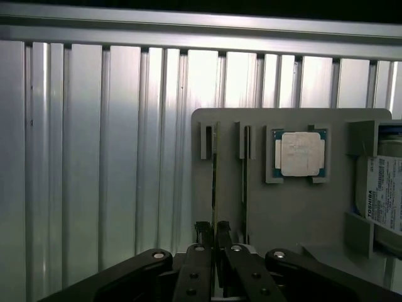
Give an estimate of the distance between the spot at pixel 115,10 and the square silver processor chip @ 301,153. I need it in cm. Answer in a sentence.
The square silver processor chip @ 301,153 lies at a distance from the spot at pixel 115,10 of about 23.5 centimetres.
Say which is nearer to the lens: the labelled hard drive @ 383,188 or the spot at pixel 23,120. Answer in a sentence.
Checking the labelled hard drive @ 383,188 against the spot at pixel 23,120, the one with less depth is the labelled hard drive @ 383,188.
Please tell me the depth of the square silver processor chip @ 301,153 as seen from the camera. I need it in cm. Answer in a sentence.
The range from the camera to the square silver processor chip @ 301,153 is 23.9 centimetres.
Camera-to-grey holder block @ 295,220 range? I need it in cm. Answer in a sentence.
The grey holder block @ 295,220 appears at a camera distance of 25.7 centimetres.
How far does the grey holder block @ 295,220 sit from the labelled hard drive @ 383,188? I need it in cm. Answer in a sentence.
The vector from the labelled hard drive @ 383,188 to the grey holder block @ 295,220 has a length of 8.4 centimetres.
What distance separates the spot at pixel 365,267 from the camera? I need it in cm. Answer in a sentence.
The estimated depth of the spot at pixel 365,267 from the camera is 26.3 centimetres.
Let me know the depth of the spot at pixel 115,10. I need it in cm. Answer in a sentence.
Seen from the camera, the spot at pixel 115,10 lies at a depth of 24.8 centimetres.
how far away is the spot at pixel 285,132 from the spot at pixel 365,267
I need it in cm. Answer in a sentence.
The direct distance between the spot at pixel 365,267 and the spot at pixel 285,132 works out to 17.4 centimetres.
